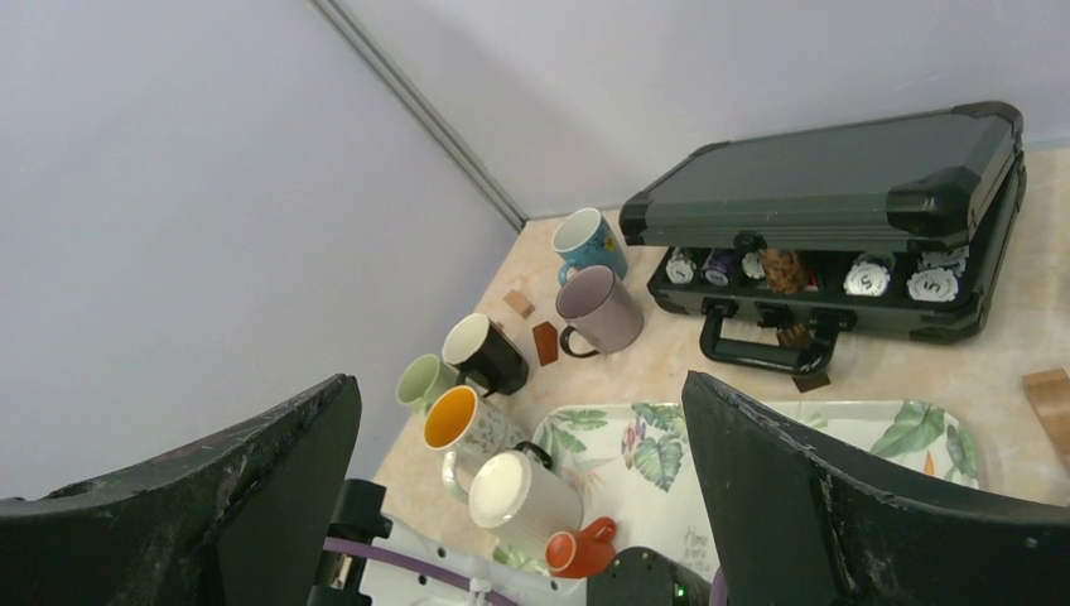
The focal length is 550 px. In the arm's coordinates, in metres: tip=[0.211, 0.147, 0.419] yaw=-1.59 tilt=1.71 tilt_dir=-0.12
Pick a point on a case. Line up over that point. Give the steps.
Case: at (907, 196)
Going straight down, the gripper lands: below the picture
Error right in the picture ~ 0.190 m
Error up in the picture ~ 0.266 m
Picture right, in the arm's axes = (cos(yaw), sin(yaw)) = (cos(-1.59), sin(-1.59)) = (-0.019, -1.000)
Picture up, in the arm's axes = (-sin(yaw), cos(yaw)) = (1.000, -0.019)
Move = error right * picture right + error up * picture up = 0.190 * (-0.019, -1.000) + 0.266 * (1.000, -0.019) = (0.262, -0.195) m
Target = tip + move = (0.211, 0.147) + (0.262, -0.195) = (0.473, -0.048) m
Distance to move = sqrt(0.262**2 + (-0.195)**2) = 0.327 m
Lined up already (within 0.02 m)? 0.327 >= 0.02, so no
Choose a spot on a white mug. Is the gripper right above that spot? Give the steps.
White mug: at (525, 504)
Going straight down, the gripper lands: below the picture
Error right in the picture ~ -0.219 m
Error up in the picture ~ 0.185 m
Picture right, in the arm's axes = (cos(yaw), sin(yaw)) = (cos(-1.59), sin(-1.59)) = (-0.019, -1.000)
Picture up, in the arm's axes = (-sin(yaw), cos(yaw)) = (1.000, -0.019)
Move = error right * picture right + error up * picture up = -0.219 * (-0.019, -1.000) + 0.185 * (1.000, -0.019) = (0.189, 0.215) m
Target = tip + move = (0.211, 0.147) + (0.189, 0.215) = (0.400, 0.362) m
Distance to move = sqrt(0.189**2 + 0.215**2) = 0.286 m
Lined up (within 0.02 m)? 0.286 >= 0.02, so no
